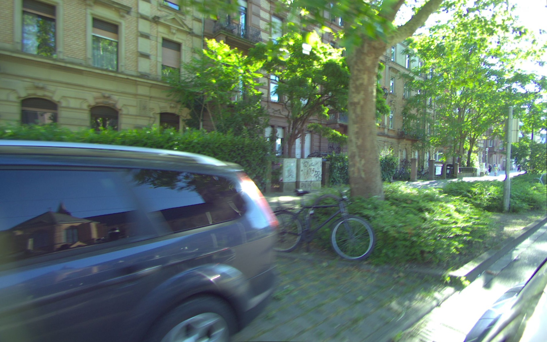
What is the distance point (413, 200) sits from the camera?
548cm

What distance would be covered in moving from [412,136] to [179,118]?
27.6 metres

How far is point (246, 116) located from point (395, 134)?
2512 cm

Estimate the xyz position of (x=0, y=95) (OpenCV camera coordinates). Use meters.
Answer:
(-10.26, -2.65, 10.80)

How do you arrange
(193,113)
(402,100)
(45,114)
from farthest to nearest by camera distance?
(402,100) > (193,113) > (45,114)

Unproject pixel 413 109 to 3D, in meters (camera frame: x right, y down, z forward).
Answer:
(17.85, -7.01, 35.21)

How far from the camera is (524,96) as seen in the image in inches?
990

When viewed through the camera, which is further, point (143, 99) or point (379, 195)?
point (143, 99)

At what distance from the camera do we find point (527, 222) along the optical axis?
7241 millimetres

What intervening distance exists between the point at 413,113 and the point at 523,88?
33.3 ft

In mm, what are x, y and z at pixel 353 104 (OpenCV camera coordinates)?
(1661, -1222, 5642)

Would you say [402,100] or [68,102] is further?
[402,100]

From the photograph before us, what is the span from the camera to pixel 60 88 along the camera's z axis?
12011 mm

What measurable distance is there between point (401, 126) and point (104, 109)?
3071cm

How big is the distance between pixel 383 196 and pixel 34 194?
541 centimetres

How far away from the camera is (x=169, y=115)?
50.4ft

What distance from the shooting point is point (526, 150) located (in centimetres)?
2104

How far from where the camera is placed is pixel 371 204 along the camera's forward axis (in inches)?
203

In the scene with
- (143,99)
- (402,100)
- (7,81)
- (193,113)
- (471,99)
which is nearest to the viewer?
(7,81)

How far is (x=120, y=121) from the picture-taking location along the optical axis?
536 inches

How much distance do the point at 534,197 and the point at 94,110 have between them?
17.8 m

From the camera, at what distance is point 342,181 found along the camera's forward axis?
20.2 ft
